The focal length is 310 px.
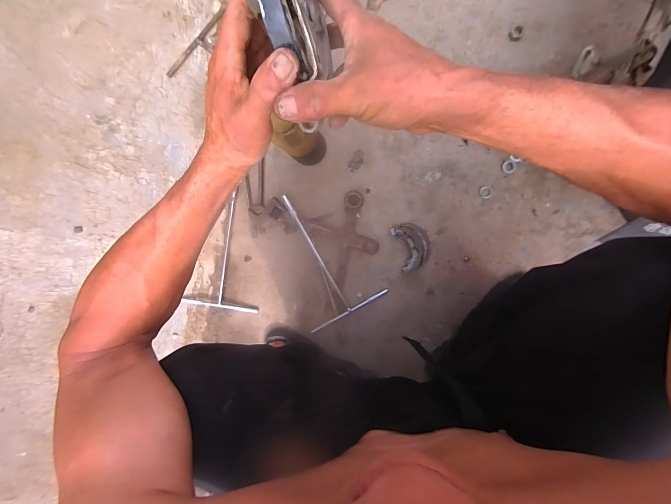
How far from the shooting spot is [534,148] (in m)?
0.23

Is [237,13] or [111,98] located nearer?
[237,13]

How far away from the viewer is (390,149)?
653 mm

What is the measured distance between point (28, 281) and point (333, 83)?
2.795ft

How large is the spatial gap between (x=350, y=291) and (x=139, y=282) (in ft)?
1.48

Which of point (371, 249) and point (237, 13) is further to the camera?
point (371, 249)

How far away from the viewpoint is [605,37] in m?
0.58

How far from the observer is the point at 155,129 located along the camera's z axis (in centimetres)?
66.9

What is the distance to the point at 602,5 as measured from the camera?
579 millimetres

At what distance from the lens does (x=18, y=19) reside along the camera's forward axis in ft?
2.03

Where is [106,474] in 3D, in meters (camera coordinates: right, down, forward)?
(-0.165, 0.159, 0.220)

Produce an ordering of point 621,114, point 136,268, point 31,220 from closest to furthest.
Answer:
point 621,114, point 136,268, point 31,220

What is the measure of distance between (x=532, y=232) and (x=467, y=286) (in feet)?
0.55

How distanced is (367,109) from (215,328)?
0.68 meters

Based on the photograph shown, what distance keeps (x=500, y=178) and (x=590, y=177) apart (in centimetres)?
42.2

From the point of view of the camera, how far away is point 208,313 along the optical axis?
29.12 inches

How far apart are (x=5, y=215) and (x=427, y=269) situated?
92.0cm

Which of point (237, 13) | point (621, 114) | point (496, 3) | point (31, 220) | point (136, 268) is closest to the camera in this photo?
point (621, 114)

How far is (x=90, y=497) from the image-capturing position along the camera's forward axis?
0.698 feet

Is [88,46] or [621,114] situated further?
[88,46]

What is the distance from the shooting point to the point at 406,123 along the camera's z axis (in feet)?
0.74

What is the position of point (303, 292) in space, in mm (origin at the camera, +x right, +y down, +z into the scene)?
(-75, 95, 711)

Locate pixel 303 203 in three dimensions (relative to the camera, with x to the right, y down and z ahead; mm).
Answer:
(-73, -109, 694)
